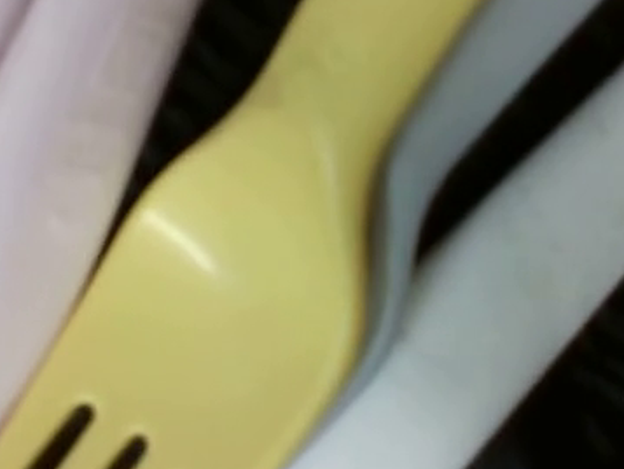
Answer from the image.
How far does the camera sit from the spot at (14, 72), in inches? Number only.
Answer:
3.6
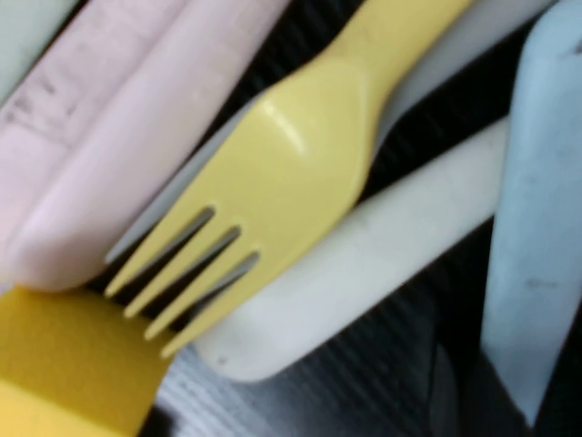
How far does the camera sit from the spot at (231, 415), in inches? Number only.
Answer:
5.7
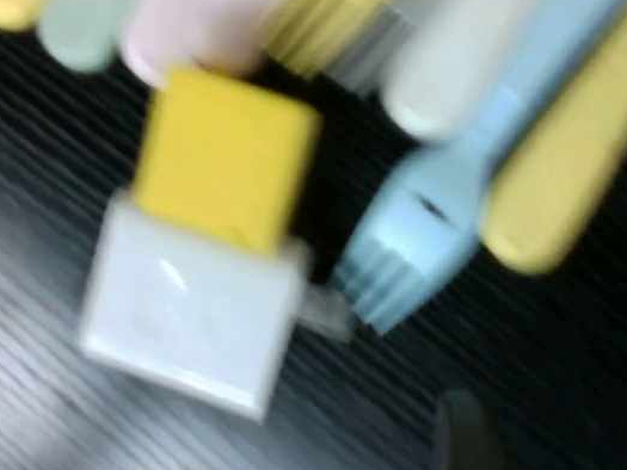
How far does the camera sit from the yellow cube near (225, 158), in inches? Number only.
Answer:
7.2
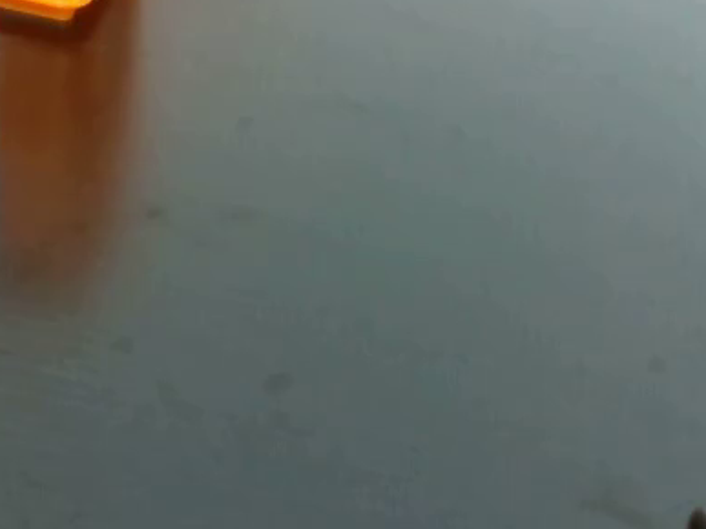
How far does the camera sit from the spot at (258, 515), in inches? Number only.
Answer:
10.1
